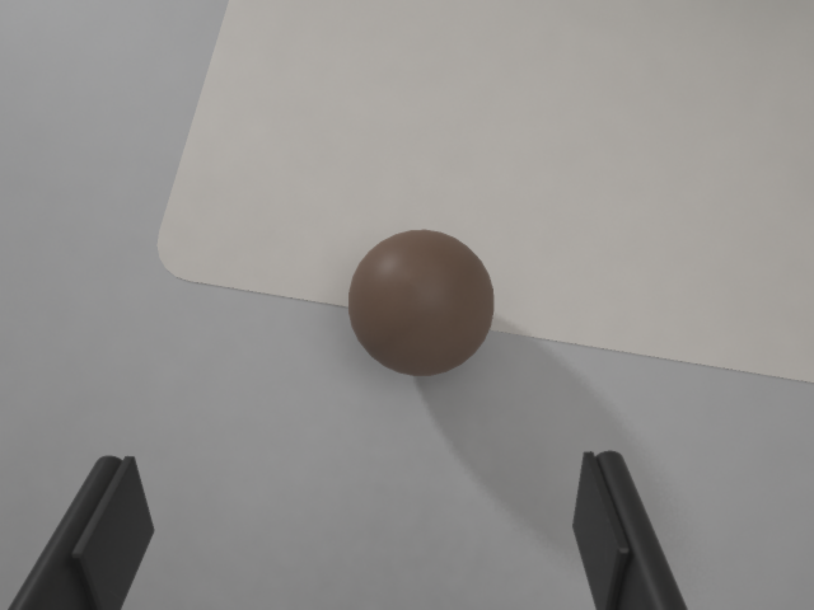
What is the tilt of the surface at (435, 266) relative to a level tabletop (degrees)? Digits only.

21

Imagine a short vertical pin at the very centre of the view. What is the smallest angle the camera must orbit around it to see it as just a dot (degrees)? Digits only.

17

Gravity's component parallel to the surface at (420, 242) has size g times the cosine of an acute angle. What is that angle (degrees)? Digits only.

51

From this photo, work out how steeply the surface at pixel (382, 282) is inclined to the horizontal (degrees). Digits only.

23

